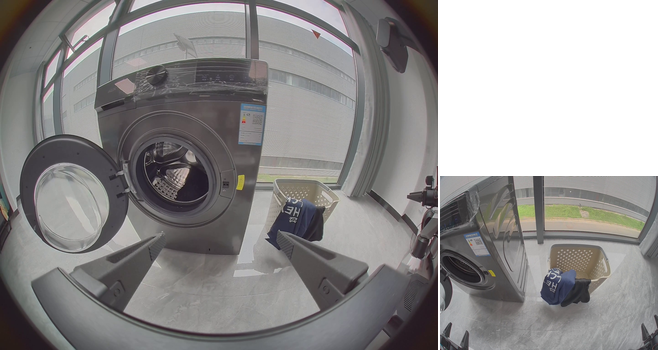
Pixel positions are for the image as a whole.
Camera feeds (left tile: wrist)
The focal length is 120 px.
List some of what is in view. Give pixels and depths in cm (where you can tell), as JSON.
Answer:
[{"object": "drum", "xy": [175, 175]}, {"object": "clothes", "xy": [298, 219], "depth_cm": 44.7}]

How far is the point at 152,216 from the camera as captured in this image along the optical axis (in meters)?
0.477

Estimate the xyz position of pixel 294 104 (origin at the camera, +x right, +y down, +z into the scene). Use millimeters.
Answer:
(715, -677, 917)

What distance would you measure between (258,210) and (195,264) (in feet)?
2.074

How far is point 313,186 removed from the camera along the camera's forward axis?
2.257ft

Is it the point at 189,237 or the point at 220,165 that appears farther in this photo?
the point at 189,237

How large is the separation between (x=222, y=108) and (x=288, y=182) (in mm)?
633

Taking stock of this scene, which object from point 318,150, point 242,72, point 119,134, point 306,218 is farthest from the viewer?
point 318,150

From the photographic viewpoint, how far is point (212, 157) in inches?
13.86

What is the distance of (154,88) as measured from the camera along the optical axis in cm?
25.4

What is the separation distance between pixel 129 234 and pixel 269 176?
4.509 ft

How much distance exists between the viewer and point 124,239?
597mm

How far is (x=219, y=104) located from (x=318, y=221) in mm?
673

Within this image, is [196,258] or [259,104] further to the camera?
[196,258]

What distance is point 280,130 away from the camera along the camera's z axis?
3.396ft

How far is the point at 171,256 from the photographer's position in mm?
559

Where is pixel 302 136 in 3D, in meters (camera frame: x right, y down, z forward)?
(0.854, -0.402, 1.046)

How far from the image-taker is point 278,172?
4.031ft
